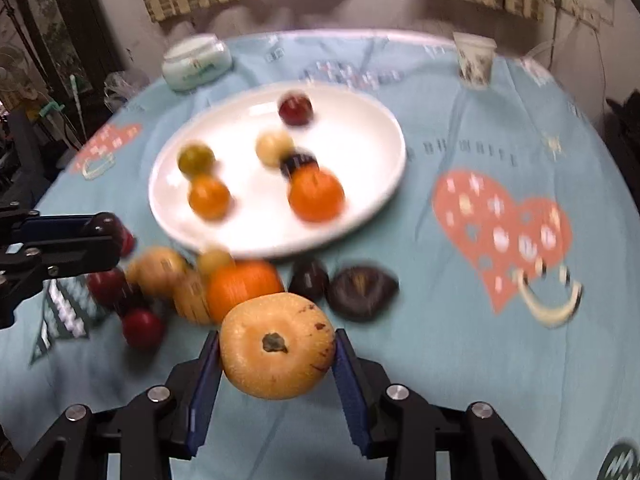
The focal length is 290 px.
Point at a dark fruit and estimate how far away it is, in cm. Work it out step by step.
Location: (310, 277)
Endpoints: (293, 271), (327, 286)
Size in the image = √((327 − 293)² + (286 − 271)²) = 37 px
True size ≈ 2.6 cm
Distance = focal length × true size / size in the image = 290 × 2.6 / 37 = 20.4 cm
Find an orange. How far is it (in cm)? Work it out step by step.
Location: (316, 193)
Endpoints: (288, 193), (343, 193)
Size in the image = 343 − 288 = 55 px
True size ≈ 4.3 cm
Distance = focal length × true size / size in the image = 290 × 4.3 / 55 = 22.7 cm
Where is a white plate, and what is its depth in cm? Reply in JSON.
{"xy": [353, 137], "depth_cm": 28.1}
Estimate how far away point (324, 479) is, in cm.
14.2
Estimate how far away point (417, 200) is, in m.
0.233
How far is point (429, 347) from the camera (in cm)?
17.3
